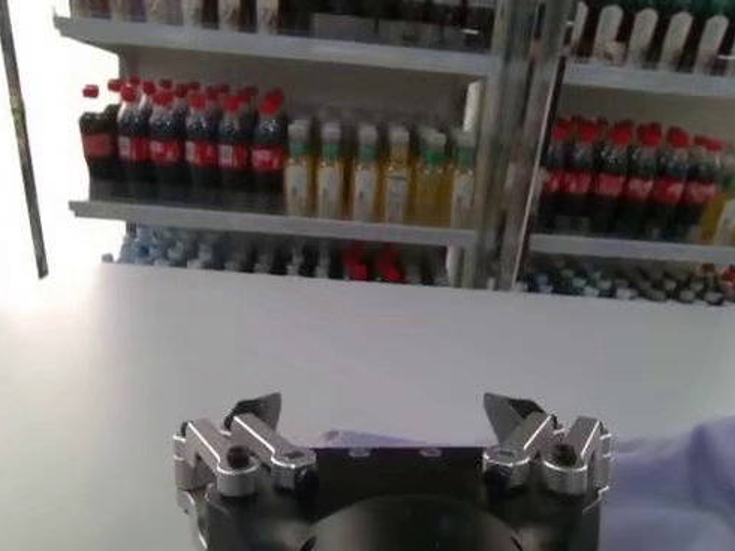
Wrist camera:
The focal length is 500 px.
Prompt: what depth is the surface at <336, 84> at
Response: 130.2cm

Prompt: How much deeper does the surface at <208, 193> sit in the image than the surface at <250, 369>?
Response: 67.0cm

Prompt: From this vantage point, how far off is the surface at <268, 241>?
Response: 133.0cm

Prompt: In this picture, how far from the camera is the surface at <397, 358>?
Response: 42.8cm

